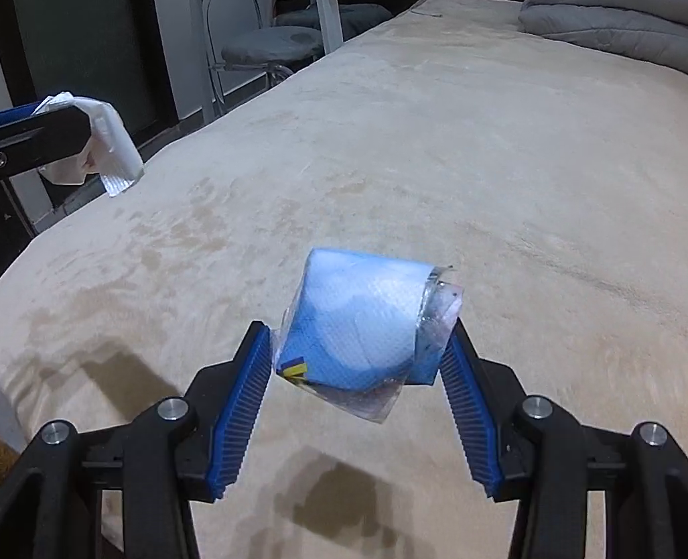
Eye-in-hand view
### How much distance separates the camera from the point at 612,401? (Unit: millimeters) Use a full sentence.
From the lens, the point at 612,401 is about 223 mm away.

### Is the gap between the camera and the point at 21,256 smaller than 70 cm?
yes

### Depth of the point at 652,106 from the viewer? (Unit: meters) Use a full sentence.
Measured from the camera, the point at 652,106 is 0.552 m away.

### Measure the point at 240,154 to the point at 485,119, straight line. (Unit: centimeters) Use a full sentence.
Taking depth into account, the point at 240,154 and the point at 485,119 are 33.1 cm apart.

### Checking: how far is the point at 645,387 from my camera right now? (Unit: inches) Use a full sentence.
The point at 645,387 appears at a camera distance of 8.8 in.

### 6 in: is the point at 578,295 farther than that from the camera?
yes

